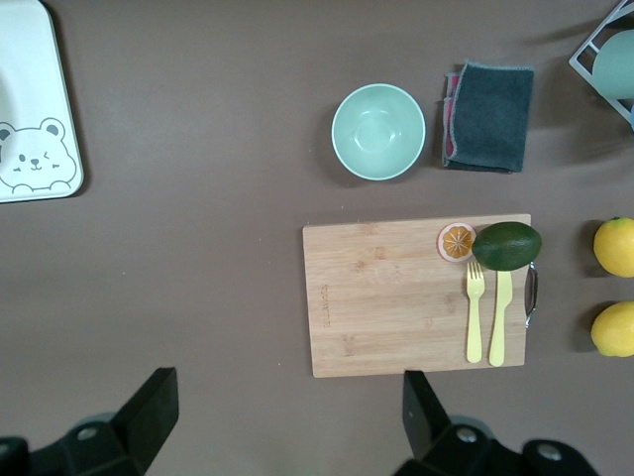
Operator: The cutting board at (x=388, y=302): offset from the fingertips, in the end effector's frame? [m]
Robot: Move the gripper 0.118 m to the right, 0.082 m down and 0.402 m forward.
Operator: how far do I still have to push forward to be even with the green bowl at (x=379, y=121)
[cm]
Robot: Approximately 38.1 cm.
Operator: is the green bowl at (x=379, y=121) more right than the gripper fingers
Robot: Yes.
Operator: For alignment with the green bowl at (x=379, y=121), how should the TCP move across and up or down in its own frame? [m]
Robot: The alignment correction needed for the green bowl at (x=379, y=121) in the tool frame is 0.097 m to the right and 0.178 m up.
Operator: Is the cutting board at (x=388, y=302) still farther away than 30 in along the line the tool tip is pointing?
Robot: No.
